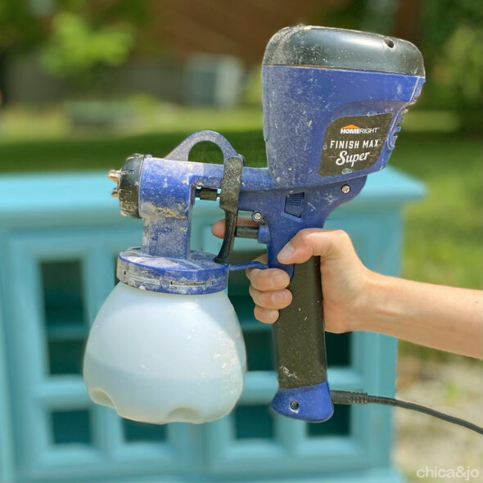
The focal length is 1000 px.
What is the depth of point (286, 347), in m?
0.861
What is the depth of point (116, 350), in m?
0.800
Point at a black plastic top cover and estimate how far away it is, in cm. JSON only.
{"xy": [343, 50], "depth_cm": 74.7}
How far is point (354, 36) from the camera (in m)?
0.751
